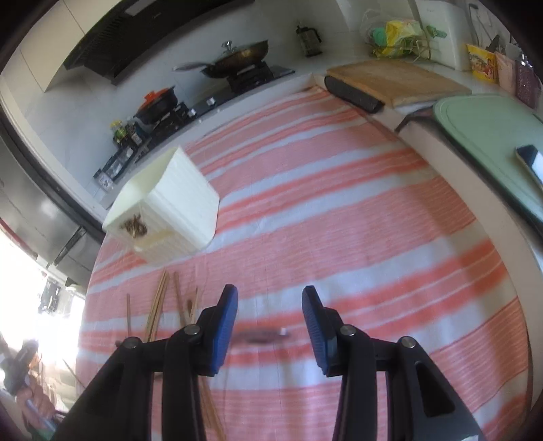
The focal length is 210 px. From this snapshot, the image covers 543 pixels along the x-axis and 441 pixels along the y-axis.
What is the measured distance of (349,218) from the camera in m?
0.235

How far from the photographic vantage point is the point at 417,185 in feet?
0.700

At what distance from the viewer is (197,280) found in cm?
28.1

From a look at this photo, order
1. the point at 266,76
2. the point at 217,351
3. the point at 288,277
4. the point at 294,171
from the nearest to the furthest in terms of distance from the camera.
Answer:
the point at 217,351 < the point at 288,277 < the point at 294,171 < the point at 266,76

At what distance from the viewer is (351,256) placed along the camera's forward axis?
20.8 cm

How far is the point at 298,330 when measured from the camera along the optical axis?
0.616 feet

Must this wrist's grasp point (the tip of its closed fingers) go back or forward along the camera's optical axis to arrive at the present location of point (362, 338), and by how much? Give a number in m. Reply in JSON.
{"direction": "back", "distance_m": 0.066}

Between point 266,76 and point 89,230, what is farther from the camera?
point 89,230

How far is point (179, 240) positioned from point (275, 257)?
0.479 feet

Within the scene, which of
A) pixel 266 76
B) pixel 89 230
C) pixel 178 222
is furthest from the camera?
pixel 89 230

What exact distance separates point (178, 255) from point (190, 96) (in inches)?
42.98

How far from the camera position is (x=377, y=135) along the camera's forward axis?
0.296 m

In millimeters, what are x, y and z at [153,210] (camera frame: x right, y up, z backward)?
(-147, 31, -238)

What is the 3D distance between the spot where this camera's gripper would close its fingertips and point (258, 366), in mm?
111

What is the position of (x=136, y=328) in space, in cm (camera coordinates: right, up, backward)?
(-22.4, -16.0, -27.7)

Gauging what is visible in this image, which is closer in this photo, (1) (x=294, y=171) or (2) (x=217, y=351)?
(2) (x=217, y=351)

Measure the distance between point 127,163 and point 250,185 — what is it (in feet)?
2.971

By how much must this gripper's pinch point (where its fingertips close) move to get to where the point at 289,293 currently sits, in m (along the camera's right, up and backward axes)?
(0.022, -0.026, -0.086)

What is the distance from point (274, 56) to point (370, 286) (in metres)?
1.217

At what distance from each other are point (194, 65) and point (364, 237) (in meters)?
0.728

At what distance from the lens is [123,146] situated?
33.75 inches

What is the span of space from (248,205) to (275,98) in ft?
1.525

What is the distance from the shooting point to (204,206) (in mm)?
307

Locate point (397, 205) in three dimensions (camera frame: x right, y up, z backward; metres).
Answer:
(0.155, 0.035, -0.214)

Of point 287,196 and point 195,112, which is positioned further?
point 195,112

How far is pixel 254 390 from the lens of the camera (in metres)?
0.166

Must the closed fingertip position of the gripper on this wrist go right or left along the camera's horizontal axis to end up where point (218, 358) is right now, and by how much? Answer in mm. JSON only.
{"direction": "left", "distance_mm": 19}
